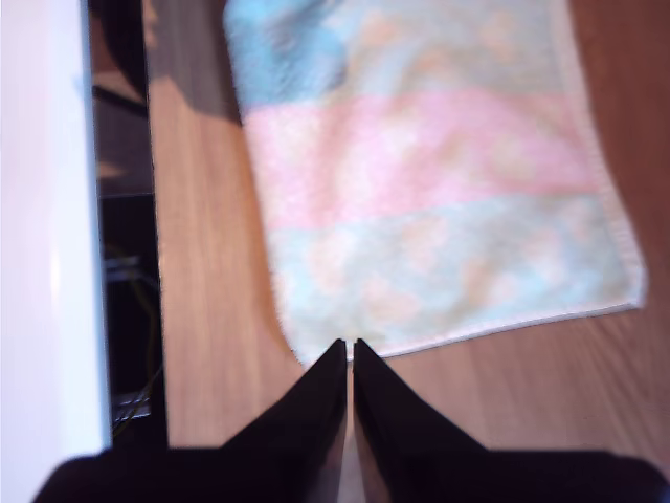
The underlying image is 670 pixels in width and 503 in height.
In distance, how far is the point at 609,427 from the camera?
291 millimetres

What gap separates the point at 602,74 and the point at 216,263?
0.314 meters

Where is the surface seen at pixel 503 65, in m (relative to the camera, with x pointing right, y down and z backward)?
(0.116, -0.136, -0.343)

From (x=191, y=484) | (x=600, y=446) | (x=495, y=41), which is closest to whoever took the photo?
(x=191, y=484)

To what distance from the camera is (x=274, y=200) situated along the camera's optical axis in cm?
28.8

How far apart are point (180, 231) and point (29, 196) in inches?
3.25

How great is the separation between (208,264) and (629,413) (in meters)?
0.273

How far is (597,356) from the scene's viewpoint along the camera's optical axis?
0.989ft

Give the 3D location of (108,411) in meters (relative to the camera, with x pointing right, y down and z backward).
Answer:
(-0.125, 0.084, -0.255)

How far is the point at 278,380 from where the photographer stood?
0.263 meters

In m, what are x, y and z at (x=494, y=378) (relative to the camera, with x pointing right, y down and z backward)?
(0.092, 0.075, -0.286)

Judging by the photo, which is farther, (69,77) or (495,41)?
(495,41)

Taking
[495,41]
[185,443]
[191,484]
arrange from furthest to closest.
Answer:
[495,41], [185,443], [191,484]

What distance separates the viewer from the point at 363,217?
29.6 centimetres

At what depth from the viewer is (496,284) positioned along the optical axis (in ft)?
0.989

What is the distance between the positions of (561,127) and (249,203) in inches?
8.93

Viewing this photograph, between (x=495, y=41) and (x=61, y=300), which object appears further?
(x=495, y=41)

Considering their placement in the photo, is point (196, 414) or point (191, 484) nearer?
point (191, 484)

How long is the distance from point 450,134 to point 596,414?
19.9 centimetres

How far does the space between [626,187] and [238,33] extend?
0.932 ft

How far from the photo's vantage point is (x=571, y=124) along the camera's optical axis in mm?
342

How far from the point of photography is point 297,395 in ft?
0.316

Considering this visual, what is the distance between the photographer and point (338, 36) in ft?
1.048
